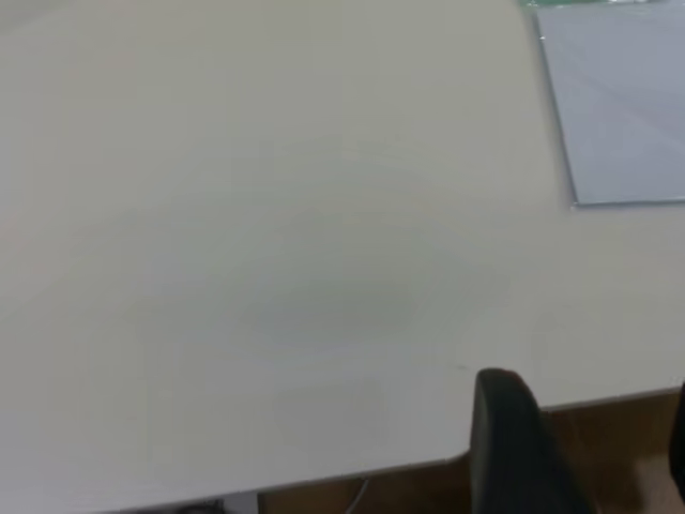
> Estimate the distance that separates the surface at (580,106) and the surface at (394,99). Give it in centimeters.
It's about 15.8 centimeters.
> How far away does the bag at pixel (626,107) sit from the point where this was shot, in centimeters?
56.0 centimeters from the camera.
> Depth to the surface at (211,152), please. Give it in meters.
About 0.557 meters from the camera.
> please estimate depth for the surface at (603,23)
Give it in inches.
Roughly 23.6 inches from the viewpoint.
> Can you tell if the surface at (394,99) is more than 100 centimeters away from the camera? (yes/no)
No
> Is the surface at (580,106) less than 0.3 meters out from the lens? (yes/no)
No
